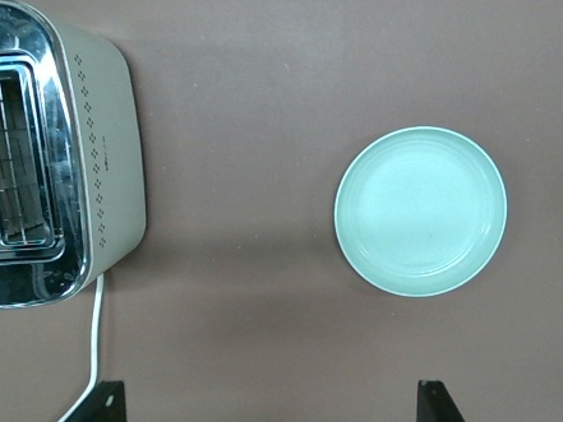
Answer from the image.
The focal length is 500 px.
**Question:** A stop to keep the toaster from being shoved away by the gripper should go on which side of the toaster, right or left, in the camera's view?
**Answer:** Left

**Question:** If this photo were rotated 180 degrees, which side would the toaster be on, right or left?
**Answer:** Right

